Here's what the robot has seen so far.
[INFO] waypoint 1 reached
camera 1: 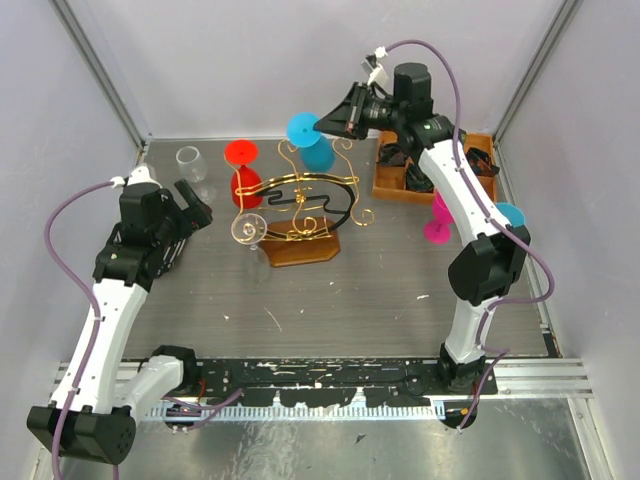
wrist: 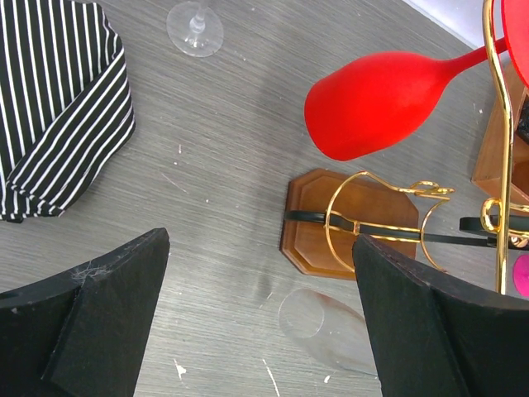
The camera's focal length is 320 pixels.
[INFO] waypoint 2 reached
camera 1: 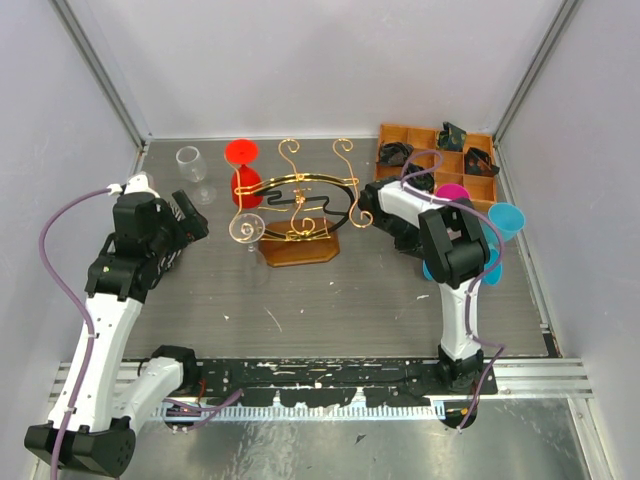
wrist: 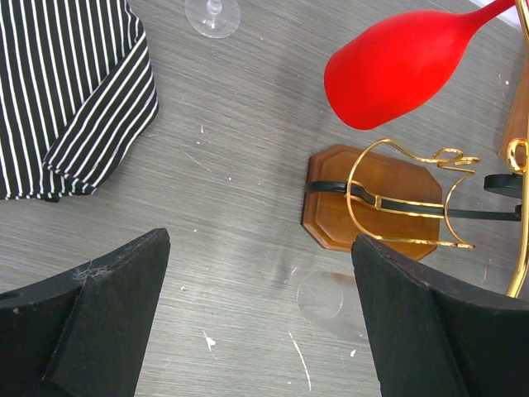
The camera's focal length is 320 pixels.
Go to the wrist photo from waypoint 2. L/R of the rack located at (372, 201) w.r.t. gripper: Right.
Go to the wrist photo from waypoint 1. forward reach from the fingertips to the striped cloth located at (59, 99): 0.19 m.
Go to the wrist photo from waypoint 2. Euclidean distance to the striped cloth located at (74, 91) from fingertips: 0.28 m.
